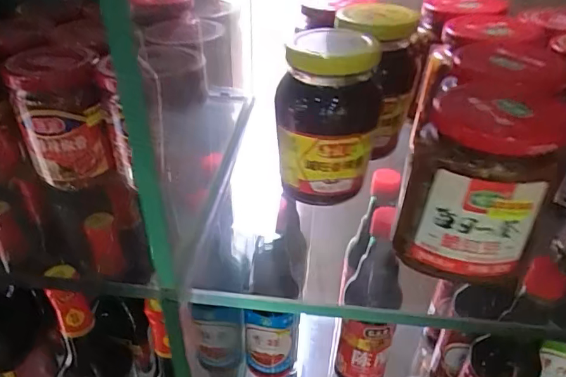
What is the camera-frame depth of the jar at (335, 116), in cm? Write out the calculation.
Edge pixels: (328, 28), (328, 206)
Physical size parallel to the image plane ≈ 12.3 cm
Size in pixels = 206 − 28 = 178 px
Focal length ≈ 490 px
Depth = focal length × physical size ÷ size in pixels = 490 × 12.3 ÷ 178 = 33.9 cm
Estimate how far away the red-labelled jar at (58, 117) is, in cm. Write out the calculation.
Edge pixels: (47, 45), (72, 189)
Physical size parallel to the image plane ≈ 10.8 cm
Size in pixels = √((72 − 47)² + (189 − 45)²) = 146 px
Depth = focal length × physical size ÷ size in pixels = 490 × 10.8 ÷ 146 = 36.2 cm
